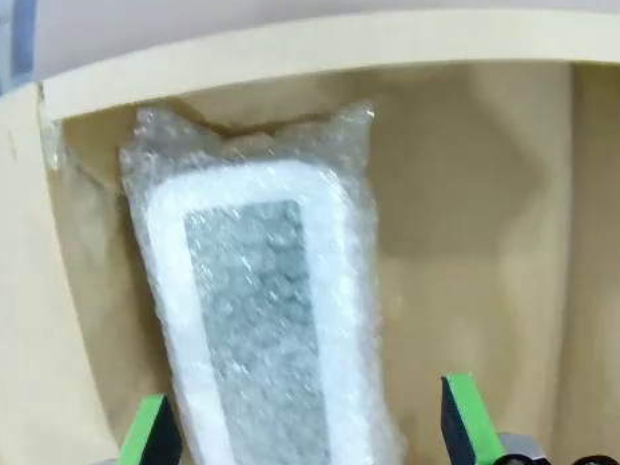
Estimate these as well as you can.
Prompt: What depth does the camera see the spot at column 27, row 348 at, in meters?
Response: ~0.157m.

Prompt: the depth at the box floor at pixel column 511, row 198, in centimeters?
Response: ~19.5cm.

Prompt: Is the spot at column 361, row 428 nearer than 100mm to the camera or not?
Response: No.

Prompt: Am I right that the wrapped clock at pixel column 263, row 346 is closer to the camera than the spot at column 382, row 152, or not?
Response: Yes.

